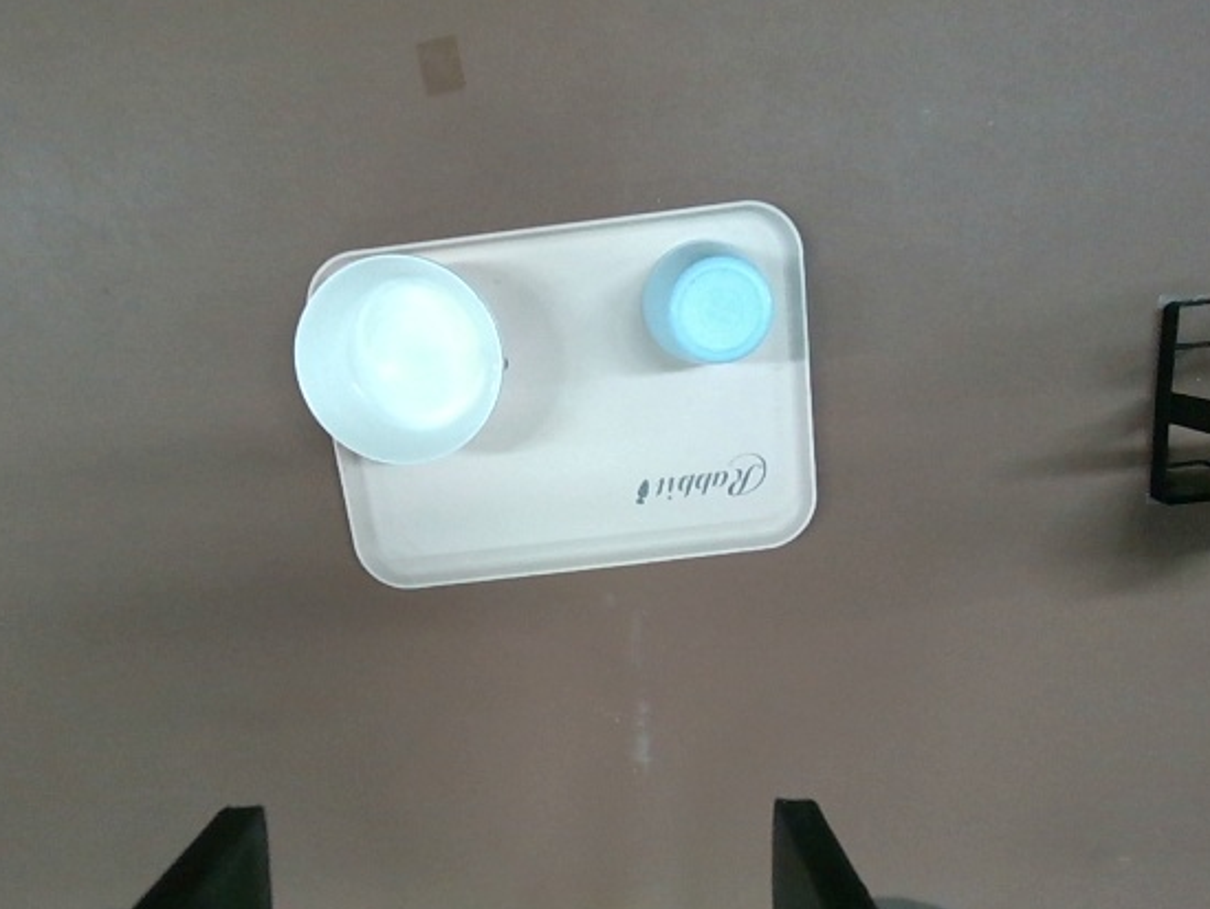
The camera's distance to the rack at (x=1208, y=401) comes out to 19.6in.
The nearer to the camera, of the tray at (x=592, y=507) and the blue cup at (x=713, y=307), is the blue cup.
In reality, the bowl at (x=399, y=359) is 4.7in wide.
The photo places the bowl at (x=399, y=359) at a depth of 20.6in.
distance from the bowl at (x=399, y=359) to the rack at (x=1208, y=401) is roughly 19.0in
